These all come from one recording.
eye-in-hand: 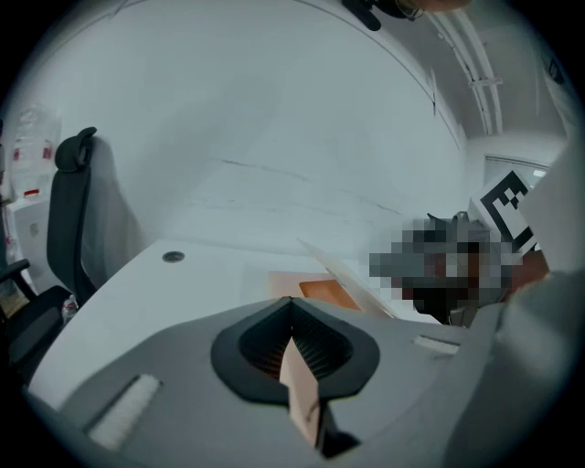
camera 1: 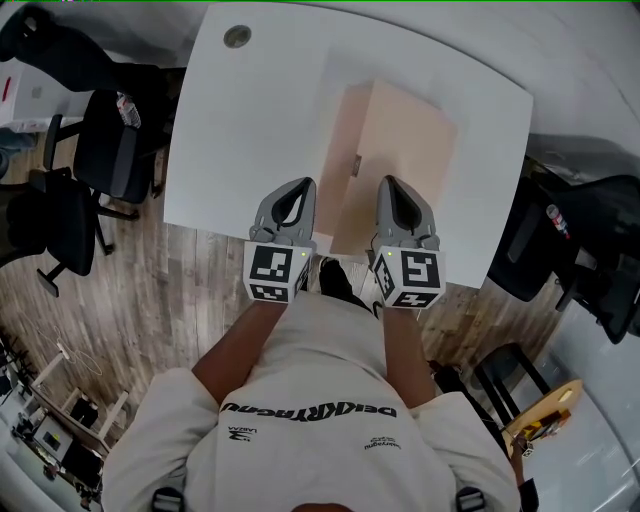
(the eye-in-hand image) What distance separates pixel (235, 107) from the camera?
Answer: About 366 millimetres
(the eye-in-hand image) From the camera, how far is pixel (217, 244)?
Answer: About 491 millimetres
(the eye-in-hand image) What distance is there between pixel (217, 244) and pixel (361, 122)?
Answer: About 827 millimetres
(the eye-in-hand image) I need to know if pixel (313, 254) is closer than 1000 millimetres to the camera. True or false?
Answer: True
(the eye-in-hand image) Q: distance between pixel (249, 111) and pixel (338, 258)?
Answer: About 750 millimetres
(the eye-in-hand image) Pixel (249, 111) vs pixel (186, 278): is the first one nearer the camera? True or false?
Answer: False
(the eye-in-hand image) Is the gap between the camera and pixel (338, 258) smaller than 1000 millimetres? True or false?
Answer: True
